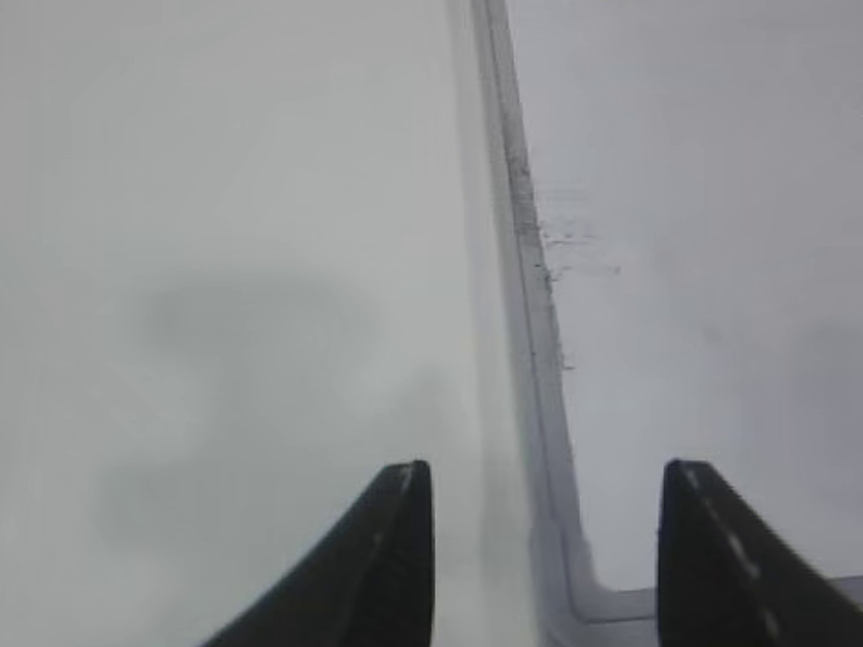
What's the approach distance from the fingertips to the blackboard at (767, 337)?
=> approx. 24.6 centimetres
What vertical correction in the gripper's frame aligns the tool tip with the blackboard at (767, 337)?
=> 8.2 centimetres down
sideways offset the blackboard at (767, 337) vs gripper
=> 9.6 centimetres right
